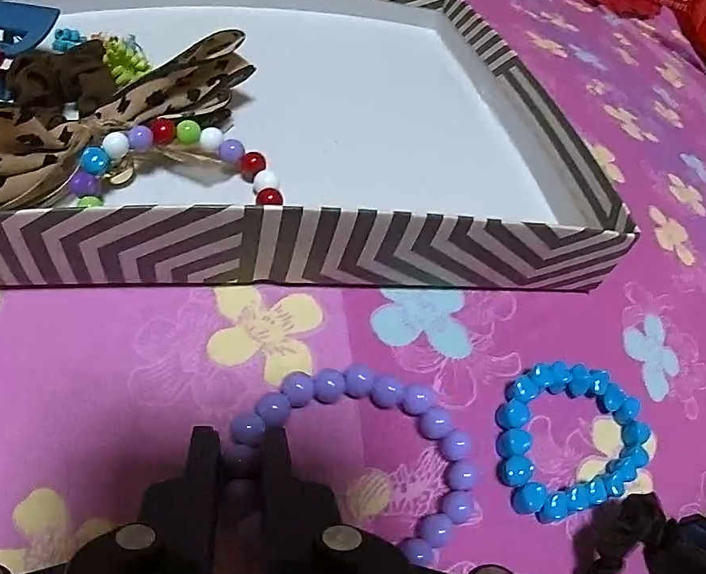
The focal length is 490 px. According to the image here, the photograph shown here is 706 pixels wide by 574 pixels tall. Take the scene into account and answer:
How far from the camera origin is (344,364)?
149 mm

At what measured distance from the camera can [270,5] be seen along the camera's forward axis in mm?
281

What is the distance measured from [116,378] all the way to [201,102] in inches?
4.71

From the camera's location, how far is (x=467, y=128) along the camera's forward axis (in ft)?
0.800

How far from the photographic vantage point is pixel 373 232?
14.0 centimetres

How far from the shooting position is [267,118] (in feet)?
0.687

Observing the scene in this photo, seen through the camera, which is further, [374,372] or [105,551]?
[374,372]

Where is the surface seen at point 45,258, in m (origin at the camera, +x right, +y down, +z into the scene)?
(-0.088, -0.009, 0.123)

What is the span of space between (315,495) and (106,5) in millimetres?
308

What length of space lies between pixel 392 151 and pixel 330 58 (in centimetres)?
8.3

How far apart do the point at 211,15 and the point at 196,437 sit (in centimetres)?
26.2

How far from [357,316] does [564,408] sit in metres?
0.082

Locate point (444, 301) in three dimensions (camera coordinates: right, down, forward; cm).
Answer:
(3.3, 0.5, 17.3)

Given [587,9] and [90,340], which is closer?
[90,340]

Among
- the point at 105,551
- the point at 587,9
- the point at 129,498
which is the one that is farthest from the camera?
the point at 587,9

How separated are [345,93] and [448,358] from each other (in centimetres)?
14.5

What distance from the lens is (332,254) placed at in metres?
0.146

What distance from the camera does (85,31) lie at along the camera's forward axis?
232 millimetres

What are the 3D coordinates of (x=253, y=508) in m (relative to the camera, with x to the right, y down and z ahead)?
(-0.024, 0.058, 0.117)

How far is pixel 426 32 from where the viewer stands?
31.0 centimetres

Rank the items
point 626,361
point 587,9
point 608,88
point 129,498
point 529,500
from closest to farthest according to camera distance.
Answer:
point 129,498 < point 529,500 < point 626,361 < point 608,88 < point 587,9

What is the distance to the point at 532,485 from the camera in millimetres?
133

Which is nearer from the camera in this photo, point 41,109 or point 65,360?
point 65,360
